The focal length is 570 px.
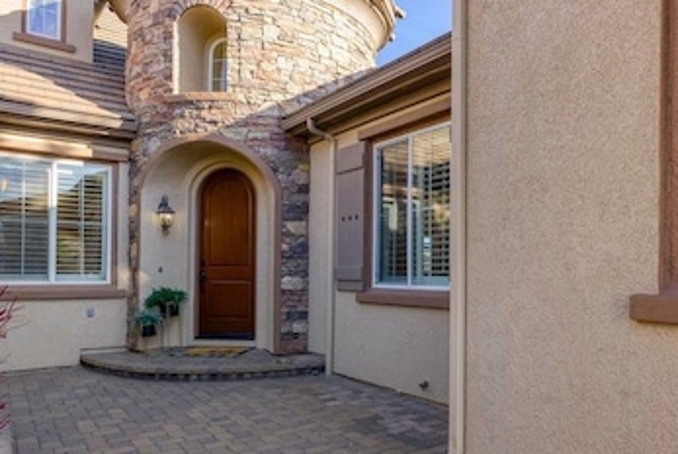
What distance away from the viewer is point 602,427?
2524mm

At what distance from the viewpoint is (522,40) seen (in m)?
3.05

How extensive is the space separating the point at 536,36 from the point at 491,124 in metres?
0.52

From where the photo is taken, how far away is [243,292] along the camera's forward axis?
8.56 metres

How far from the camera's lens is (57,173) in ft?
27.1

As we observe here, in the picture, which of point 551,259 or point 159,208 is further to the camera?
point 159,208

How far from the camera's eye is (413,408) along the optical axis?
18.1 feet

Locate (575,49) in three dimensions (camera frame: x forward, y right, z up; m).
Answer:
(2.75, 1.18, 0.87)

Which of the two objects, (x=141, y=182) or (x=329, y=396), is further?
(x=141, y=182)

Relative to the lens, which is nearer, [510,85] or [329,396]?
[510,85]

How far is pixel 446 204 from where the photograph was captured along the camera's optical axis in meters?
5.80

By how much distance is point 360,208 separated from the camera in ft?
22.4

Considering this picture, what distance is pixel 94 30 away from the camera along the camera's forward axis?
417 inches

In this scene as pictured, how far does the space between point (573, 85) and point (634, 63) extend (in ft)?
1.06

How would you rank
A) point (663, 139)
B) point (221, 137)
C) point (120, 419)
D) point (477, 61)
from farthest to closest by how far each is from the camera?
point (221, 137), point (120, 419), point (477, 61), point (663, 139)

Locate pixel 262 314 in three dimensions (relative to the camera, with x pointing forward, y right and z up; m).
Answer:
(8.20, -1.06, -1.25)

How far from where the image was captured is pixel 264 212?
831cm

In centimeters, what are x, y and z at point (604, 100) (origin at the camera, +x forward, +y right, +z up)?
(259, 125, 59)

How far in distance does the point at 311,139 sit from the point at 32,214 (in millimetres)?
3897

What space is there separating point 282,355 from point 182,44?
4.57 m

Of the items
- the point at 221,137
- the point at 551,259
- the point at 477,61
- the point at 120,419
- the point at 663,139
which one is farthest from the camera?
the point at 221,137

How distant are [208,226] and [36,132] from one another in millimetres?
2542

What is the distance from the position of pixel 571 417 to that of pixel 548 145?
4.49 feet
